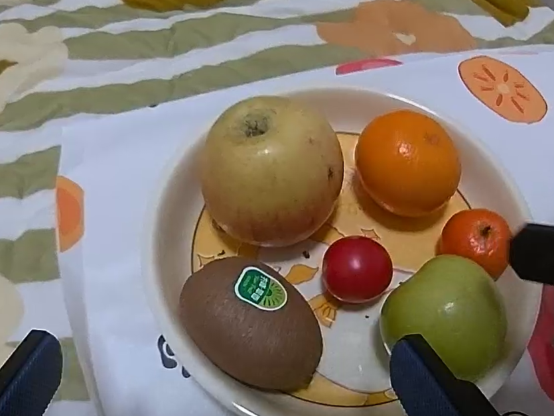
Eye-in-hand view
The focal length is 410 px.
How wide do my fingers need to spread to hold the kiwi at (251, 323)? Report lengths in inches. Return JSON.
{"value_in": 1.7}
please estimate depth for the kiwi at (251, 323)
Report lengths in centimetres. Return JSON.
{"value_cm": 15.0}
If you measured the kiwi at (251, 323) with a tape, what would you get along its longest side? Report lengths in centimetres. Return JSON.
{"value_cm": 6.4}
